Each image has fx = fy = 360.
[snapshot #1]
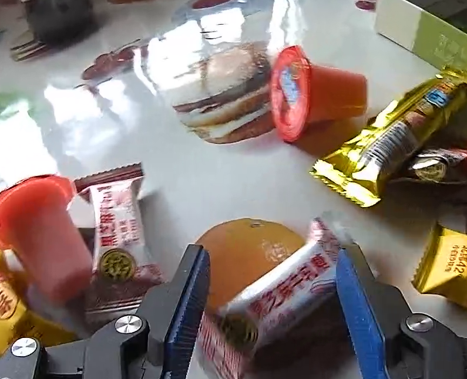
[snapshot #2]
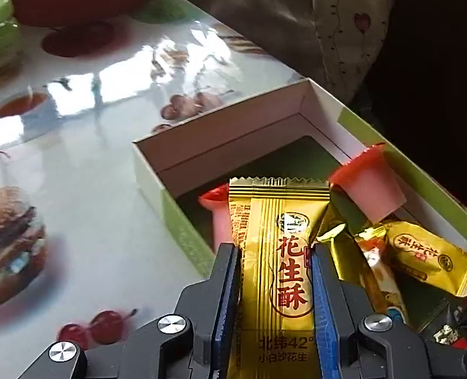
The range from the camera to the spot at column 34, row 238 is 0.193m.
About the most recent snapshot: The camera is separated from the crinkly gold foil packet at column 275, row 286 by 0.108m.
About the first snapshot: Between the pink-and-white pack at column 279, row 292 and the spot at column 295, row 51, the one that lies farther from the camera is the spot at column 295, row 51.
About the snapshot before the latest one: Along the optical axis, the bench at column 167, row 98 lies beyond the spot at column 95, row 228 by 0.073m.
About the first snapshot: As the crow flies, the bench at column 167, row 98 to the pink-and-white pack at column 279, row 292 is 0.140m.
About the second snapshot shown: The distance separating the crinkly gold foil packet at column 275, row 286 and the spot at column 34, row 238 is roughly 0.158m.
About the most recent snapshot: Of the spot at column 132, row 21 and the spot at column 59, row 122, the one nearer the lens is the spot at column 59, row 122.
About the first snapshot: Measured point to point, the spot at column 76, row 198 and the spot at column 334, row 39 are 0.201m apart.
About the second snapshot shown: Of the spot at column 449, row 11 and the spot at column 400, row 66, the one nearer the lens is the spot at column 449, row 11.
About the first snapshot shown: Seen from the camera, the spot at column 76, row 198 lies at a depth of 0.173m.
